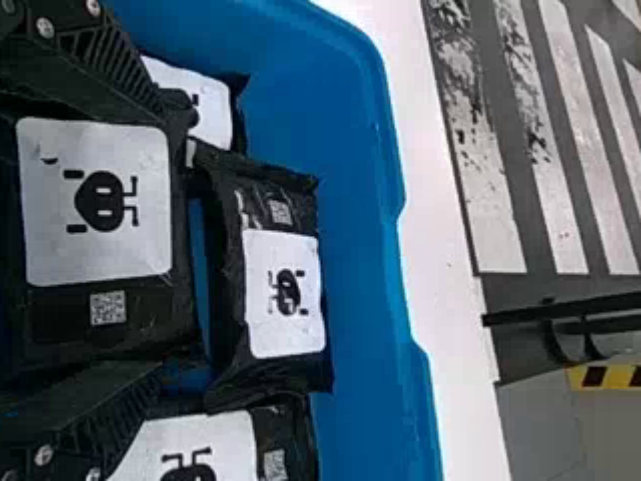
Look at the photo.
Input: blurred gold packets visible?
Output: no
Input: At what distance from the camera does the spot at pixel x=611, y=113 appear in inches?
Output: 142.6 inches
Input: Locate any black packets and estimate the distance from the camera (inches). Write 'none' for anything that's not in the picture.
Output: x=95, y=201, 6.9 inches
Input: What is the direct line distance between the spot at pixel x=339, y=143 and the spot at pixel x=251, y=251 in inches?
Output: 4.1 inches
